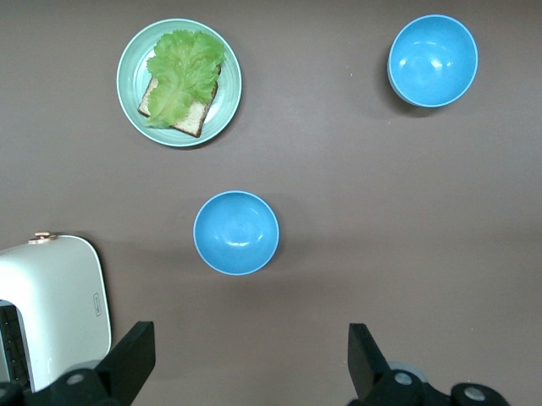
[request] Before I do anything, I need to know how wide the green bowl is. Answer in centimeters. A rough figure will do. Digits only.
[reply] 20
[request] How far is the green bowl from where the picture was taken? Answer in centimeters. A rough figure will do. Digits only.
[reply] 53
